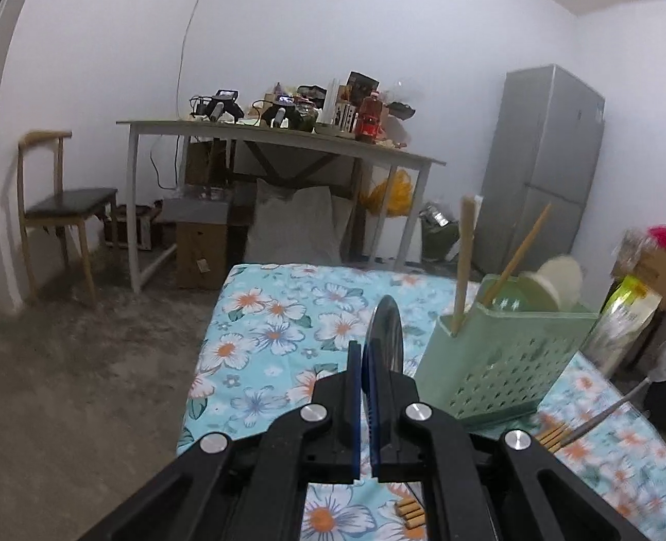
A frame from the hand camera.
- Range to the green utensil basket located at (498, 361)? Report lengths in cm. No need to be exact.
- 22 cm
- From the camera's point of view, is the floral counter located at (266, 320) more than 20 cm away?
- yep
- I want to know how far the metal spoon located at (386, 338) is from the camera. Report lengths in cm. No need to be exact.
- 12 cm
